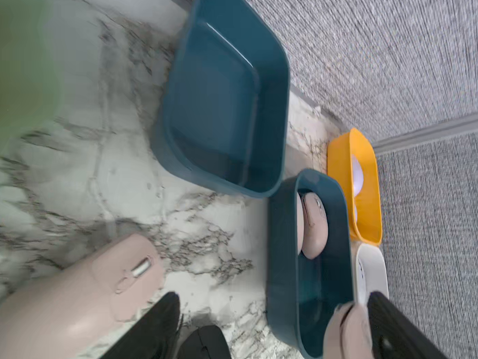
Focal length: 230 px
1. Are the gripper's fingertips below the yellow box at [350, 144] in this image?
yes
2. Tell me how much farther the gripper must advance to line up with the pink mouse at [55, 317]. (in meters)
0.035 m
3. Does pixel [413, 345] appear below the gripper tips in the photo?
yes
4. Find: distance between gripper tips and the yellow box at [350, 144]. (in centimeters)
44.2 cm
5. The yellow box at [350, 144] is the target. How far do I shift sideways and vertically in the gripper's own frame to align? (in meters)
0.173 m to the right / 0.084 m down
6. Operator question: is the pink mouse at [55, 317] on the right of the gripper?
no
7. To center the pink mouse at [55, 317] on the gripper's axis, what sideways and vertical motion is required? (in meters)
0.145 m to the left / 0.064 m down
